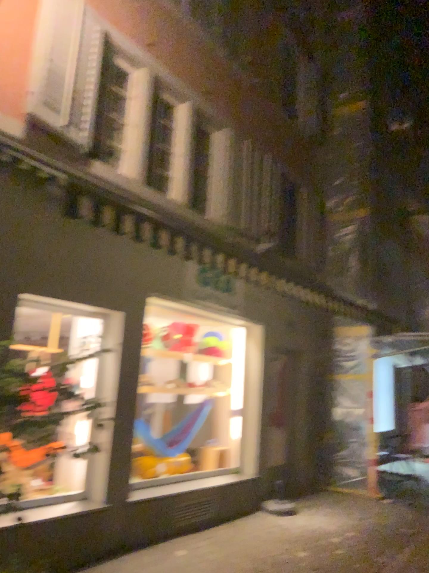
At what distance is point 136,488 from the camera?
176 inches

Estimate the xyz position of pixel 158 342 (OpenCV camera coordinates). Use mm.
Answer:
(-554, 626, 4844)

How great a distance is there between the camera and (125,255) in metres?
4.60

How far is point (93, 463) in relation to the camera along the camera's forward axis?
13.9 ft

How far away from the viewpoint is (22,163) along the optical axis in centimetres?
396

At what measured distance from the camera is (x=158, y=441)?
4.78 m

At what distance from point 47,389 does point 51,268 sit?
5.78 ft

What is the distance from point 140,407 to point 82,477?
31.0 inches

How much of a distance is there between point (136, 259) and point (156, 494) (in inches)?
88.5

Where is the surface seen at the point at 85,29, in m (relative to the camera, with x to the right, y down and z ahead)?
(-1.10, -2.14, 4.10)

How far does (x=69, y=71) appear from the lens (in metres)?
4.12

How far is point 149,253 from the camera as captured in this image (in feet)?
15.5

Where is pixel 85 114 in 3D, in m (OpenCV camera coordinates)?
(-1.13, -1.45, 4.20)

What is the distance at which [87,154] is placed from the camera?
4.37m

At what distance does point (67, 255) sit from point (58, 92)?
4.62 feet

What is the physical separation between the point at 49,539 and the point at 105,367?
57.3 inches

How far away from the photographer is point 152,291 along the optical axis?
4805 millimetres
